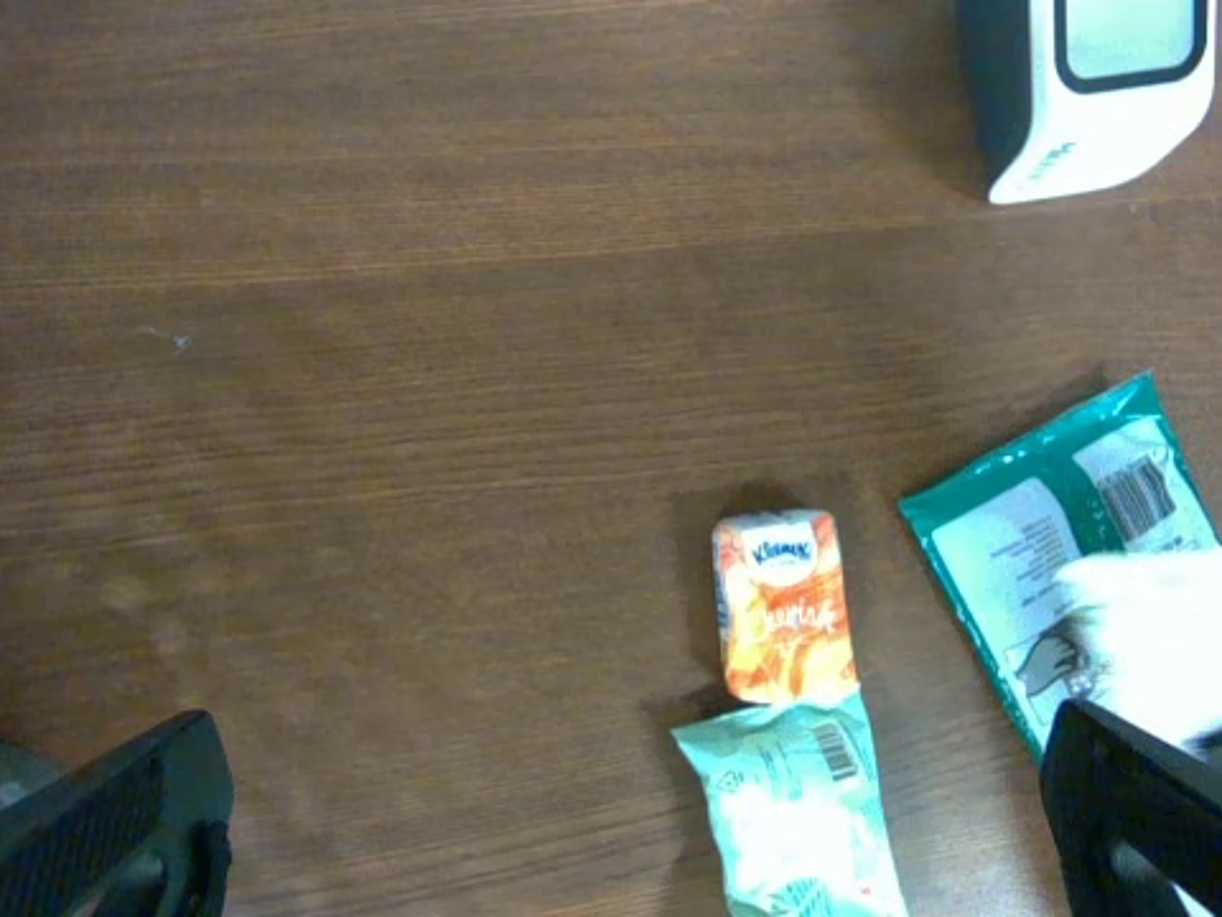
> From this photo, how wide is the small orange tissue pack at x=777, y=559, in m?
0.052 m
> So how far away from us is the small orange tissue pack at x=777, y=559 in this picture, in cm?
34.7 cm
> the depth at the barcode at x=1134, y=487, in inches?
15.1 in
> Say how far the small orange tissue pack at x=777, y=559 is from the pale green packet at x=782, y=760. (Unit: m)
0.081 m
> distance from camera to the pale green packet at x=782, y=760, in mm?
336 mm
